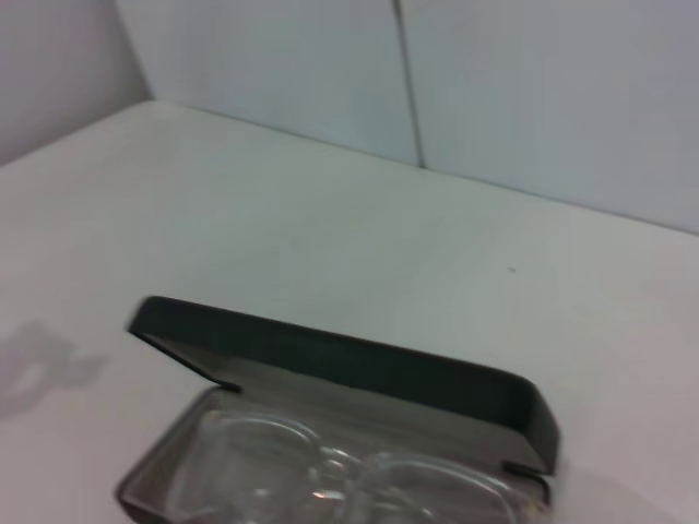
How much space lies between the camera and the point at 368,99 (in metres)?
0.479

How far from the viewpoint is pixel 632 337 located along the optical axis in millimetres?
308

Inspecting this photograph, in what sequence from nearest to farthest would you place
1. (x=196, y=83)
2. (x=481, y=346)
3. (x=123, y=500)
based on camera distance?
(x=123, y=500) → (x=481, y=346) → (x=196, y=83)

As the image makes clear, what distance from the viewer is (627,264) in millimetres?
351

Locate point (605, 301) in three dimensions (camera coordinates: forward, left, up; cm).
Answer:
(33.1, -12.4, -1.9)

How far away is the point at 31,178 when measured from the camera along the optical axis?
622 millimetres

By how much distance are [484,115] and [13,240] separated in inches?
14.56

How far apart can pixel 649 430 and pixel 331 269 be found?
0.202 metres

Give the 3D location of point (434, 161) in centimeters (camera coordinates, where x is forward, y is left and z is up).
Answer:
(46.9, -5.5, 7.3)

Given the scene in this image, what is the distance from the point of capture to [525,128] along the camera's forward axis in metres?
0.394

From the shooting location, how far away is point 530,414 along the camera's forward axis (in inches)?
7.37

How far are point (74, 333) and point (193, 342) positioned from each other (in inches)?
7.43

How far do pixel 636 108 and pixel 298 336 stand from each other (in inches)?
8.75

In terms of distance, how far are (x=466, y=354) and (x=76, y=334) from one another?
23.3 centimetres

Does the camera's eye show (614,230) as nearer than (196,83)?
Yes

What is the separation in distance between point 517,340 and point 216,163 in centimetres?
34.2

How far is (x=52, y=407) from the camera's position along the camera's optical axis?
346 millimetres

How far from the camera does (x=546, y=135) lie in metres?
0.387

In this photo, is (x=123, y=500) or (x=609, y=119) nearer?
(x=123, y=500)

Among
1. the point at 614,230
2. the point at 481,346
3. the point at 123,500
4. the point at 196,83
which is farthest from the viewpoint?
the point at 196,83

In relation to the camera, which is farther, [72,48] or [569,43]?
[72,48]

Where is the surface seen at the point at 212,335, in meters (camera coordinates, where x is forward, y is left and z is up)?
(0.241, 0.053, -0.026)

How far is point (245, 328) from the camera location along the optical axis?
23.6 centimetres
